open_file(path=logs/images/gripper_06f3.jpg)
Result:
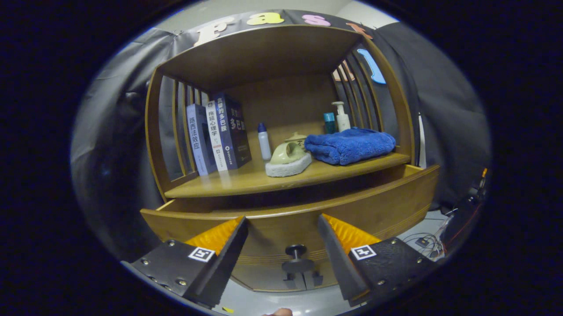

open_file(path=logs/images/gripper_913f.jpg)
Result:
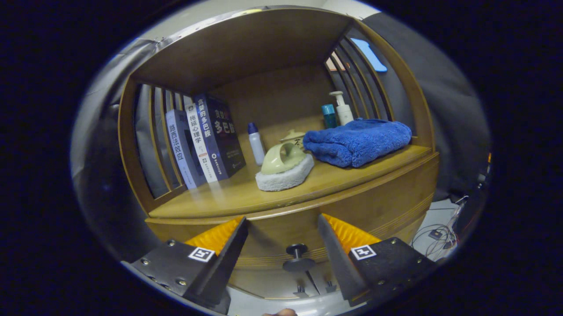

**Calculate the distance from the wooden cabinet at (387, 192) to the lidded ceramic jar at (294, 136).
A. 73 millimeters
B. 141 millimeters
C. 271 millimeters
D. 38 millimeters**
C.

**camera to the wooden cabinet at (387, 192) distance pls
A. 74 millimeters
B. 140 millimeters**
B.

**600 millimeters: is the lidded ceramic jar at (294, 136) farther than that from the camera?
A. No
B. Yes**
A.

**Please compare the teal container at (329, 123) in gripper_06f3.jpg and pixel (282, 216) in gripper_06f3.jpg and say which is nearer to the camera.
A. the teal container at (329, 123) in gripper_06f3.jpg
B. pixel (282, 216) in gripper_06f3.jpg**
B.

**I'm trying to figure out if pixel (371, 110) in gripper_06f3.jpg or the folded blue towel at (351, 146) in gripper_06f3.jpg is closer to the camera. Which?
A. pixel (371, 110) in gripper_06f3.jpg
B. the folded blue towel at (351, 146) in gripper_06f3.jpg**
B.

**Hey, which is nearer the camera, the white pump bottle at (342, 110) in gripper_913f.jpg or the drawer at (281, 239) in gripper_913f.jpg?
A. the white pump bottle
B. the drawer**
B.

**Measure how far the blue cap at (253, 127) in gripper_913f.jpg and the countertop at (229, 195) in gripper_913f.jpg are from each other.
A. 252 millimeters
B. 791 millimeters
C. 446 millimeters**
A.

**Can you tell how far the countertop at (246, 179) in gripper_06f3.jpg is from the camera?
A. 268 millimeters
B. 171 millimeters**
A.

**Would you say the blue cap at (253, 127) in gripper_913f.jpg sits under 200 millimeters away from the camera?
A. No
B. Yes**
A.

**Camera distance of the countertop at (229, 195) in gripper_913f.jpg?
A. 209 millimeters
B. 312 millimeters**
A.

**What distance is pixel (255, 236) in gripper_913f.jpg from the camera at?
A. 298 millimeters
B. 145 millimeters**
B.

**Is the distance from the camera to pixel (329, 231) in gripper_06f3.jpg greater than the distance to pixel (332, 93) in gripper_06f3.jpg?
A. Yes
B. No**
B.

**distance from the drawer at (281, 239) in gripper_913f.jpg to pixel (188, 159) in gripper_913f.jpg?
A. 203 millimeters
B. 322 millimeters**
B.

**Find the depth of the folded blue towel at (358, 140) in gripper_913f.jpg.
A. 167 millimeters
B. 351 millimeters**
A.

